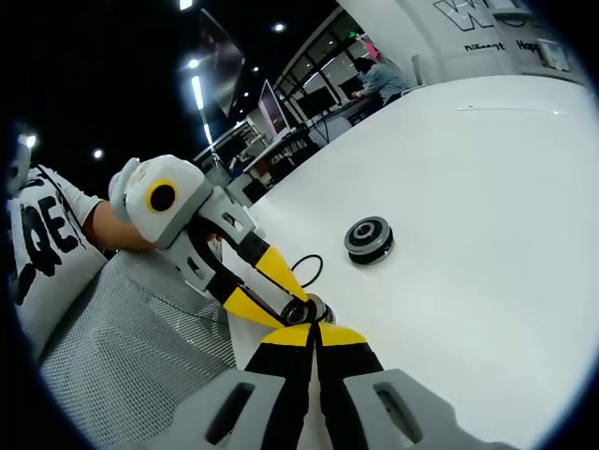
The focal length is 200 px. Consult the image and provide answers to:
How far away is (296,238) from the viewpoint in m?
0.267

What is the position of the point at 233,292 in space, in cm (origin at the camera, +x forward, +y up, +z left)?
(13.4, -4.7, 5.6)

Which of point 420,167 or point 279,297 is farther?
point 420,167

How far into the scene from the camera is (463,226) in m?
0.119

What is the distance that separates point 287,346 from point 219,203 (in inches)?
4.84

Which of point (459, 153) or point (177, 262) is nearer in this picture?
point (177, 262)

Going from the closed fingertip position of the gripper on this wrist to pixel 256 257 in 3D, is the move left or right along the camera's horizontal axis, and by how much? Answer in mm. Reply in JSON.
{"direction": "left", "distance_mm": 43}

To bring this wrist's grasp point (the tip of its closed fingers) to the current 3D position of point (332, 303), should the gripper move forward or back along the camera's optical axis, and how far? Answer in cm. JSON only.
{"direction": "forward", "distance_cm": 2.3}

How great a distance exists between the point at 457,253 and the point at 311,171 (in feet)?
1.428

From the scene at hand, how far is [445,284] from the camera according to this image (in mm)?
101

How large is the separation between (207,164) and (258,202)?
4350mm

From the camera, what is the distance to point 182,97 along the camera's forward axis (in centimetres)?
223.7

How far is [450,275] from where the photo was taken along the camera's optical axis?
103 mm

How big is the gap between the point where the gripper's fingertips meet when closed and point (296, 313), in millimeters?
17

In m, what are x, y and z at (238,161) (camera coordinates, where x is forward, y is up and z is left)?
(3.490, 1.308, 1.359)

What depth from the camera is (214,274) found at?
0.139 m

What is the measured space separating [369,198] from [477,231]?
0.143 meters

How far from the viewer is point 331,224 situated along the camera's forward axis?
0.241 meters

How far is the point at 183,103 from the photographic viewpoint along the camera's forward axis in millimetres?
2438

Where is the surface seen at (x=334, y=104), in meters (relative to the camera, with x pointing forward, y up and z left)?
(2.342, 1.736, -0.359)

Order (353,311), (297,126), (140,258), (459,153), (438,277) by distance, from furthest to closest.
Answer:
(297,126)
(140,258)
(459,153)
(353,311)
(438,277)

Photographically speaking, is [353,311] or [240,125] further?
[240,125]

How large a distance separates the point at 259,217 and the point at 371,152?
284 mm

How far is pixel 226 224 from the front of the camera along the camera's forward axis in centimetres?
14.9

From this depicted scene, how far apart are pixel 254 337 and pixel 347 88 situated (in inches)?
139.13

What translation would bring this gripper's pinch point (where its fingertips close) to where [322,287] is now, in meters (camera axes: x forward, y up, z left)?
(0.044, 0.011, -0.008)

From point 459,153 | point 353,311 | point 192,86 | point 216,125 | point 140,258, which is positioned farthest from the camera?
point 216,125
